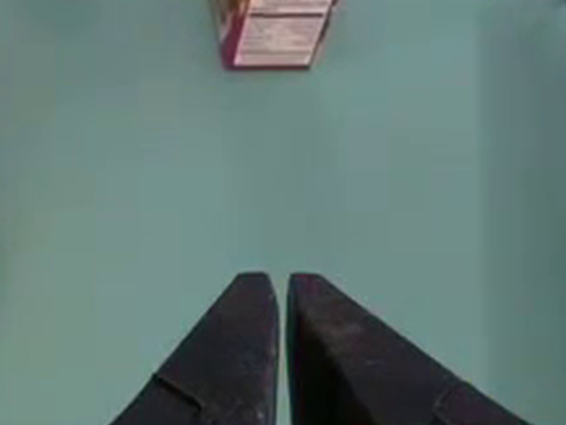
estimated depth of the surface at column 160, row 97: 0.368 meters
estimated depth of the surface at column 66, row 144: 0.344 meters
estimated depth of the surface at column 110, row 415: 0.287 meters
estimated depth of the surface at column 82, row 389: 0.289 meters
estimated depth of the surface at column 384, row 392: 0.074 meters
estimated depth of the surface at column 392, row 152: 0.380 meters
